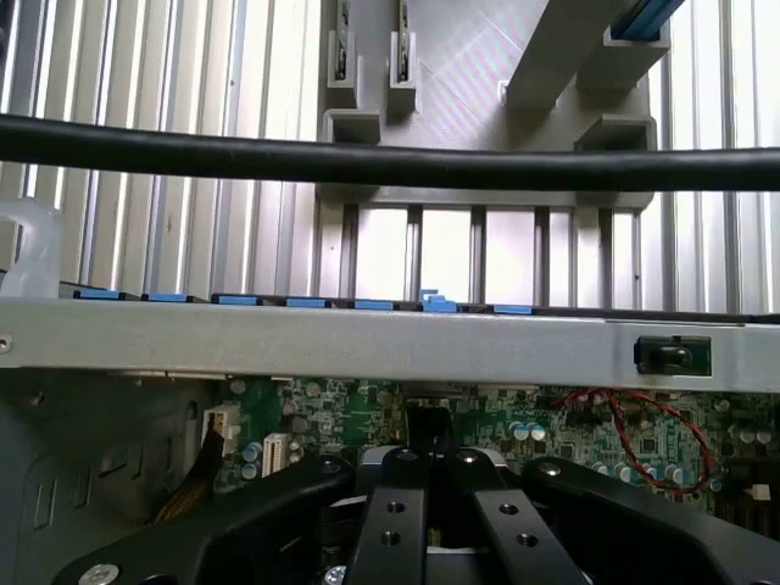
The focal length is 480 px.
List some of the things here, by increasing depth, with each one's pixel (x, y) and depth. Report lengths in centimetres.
1. translucent white plastic part: [37, 271]; 14.8 cm
2. black cable bundle: [196, 489]; 19.7 cm
3. white plastic connector: [224, 418]; 24.4 cm
4. white plastic connector: [276, 445]; 25.1 cm
5. green circuit board: [344, 418]; 26.6 cm

